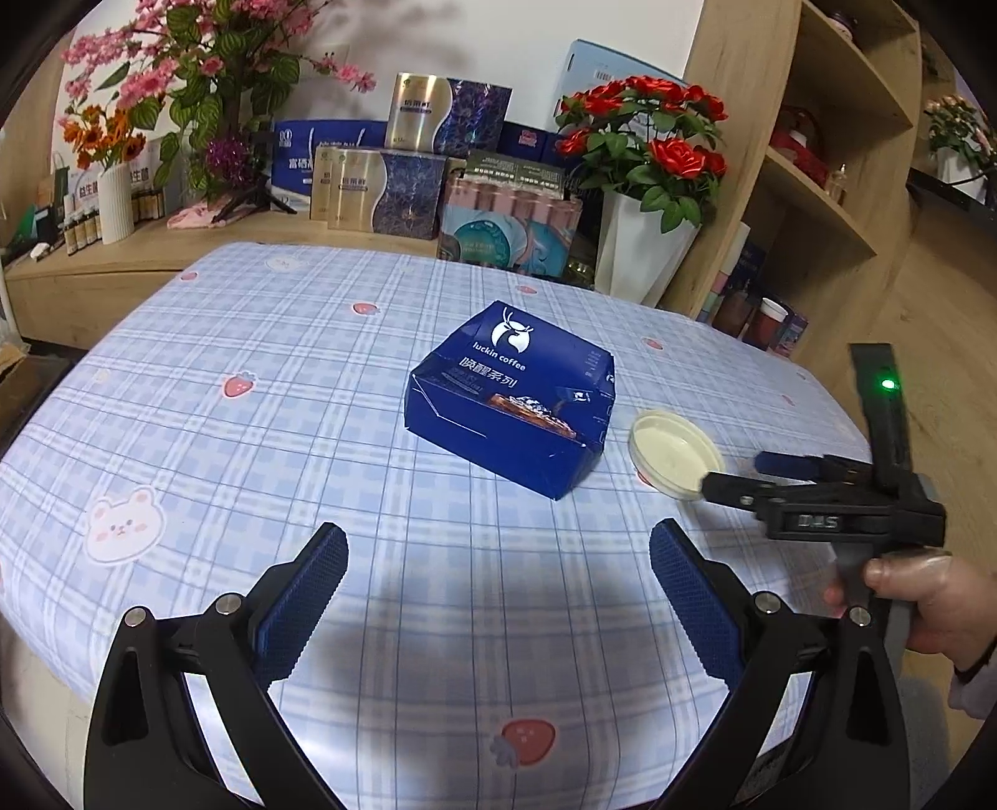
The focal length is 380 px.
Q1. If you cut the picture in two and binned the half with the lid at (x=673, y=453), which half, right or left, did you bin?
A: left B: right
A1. B

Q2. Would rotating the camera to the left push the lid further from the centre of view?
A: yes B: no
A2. A

